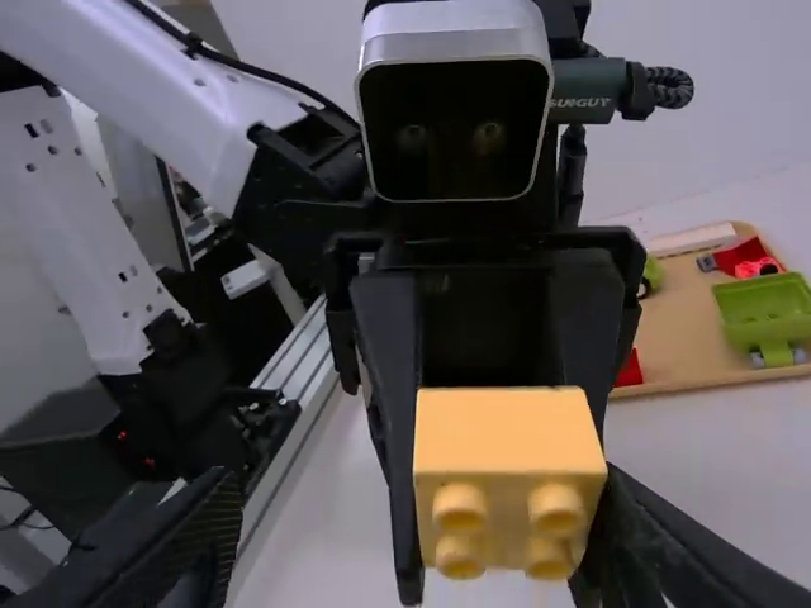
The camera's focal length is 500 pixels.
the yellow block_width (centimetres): 3.2
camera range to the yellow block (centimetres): 9.0
